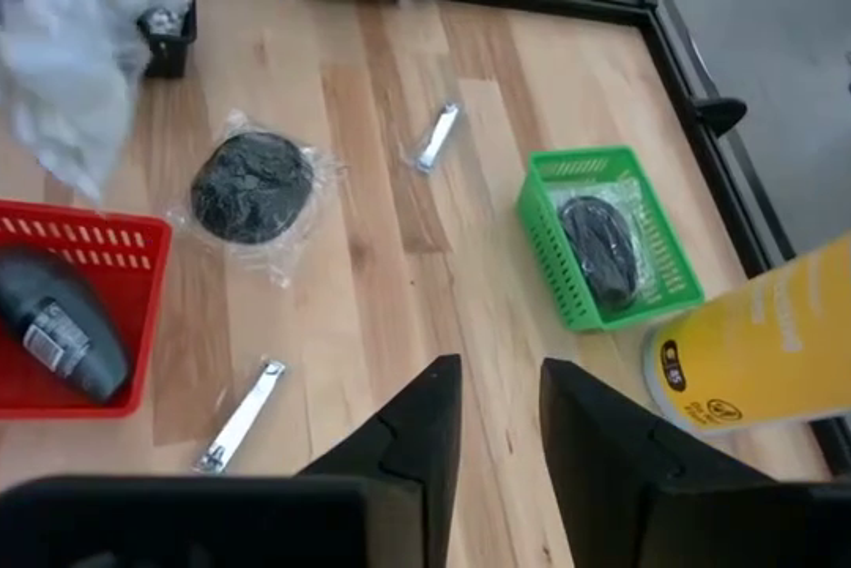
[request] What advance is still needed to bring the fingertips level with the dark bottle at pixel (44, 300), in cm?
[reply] Approximately 15.1 centimeters.
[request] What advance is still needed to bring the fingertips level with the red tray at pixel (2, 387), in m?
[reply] Approximately 0.148 meters.
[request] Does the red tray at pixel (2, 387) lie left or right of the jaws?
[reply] Left.
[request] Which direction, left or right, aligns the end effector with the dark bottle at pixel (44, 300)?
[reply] Left.
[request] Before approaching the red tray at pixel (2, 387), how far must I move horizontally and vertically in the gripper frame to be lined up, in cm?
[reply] Left 26.1 centimeters, down 9.6 centimeters.
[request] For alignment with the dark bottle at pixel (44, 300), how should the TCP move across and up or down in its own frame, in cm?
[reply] Left 22.5 centimeters, down 4.5 centimeters.
